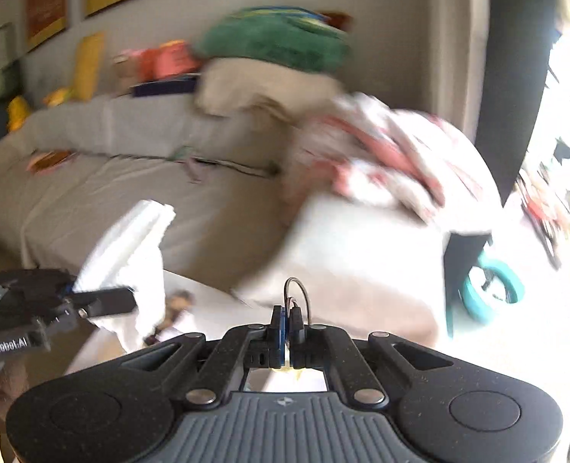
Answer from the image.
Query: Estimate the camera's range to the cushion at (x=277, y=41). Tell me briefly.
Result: Measured from the camera, the cushion at (x=277, y=41) is 713 mm away.
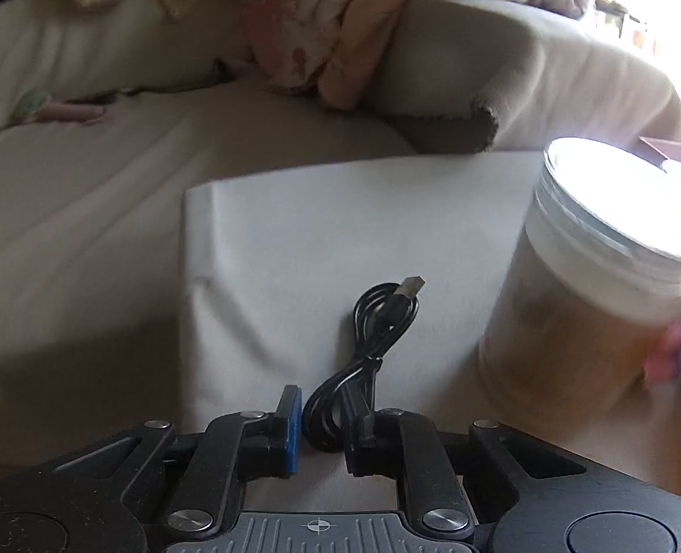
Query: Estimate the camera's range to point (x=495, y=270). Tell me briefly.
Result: Measured from the camera, point (x=495, y=270) is 241 mm away.
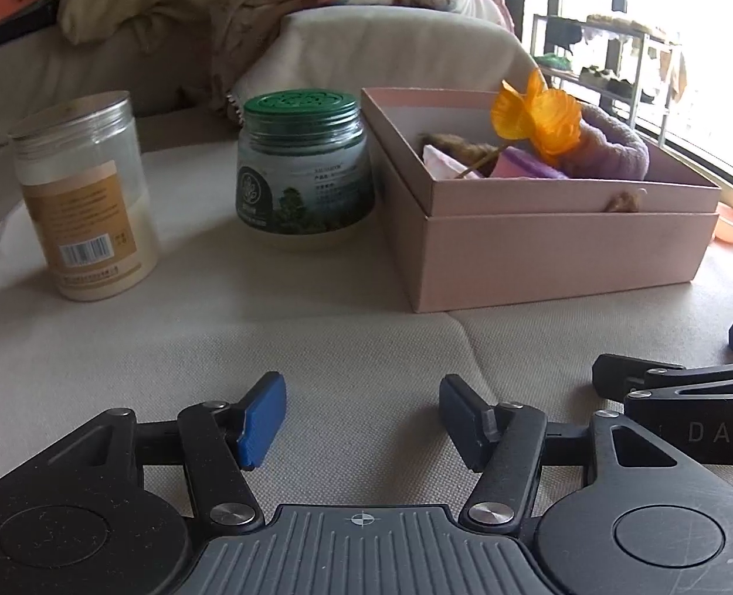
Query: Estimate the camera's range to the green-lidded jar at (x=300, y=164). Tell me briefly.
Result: Measured from the camera, the green-lidded jar at (x=300, y=164) is 214 mm away.
